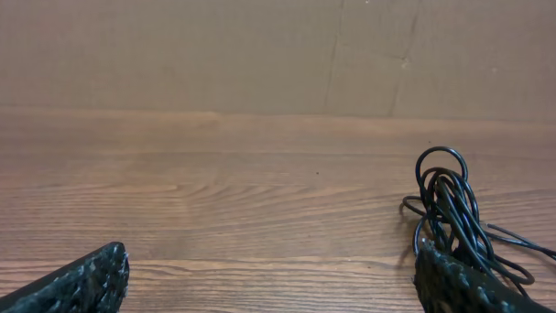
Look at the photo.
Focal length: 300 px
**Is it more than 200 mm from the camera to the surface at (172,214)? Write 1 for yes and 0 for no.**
1

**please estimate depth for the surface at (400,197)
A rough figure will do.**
399 mm

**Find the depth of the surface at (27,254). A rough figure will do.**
285 mm

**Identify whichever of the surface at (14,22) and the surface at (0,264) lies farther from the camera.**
the surface at (14,22)

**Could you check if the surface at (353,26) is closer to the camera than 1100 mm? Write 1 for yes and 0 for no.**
1

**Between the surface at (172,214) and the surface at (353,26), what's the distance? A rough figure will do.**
450 mm

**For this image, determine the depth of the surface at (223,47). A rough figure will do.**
546 mm

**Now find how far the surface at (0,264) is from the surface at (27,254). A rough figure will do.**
20 mm

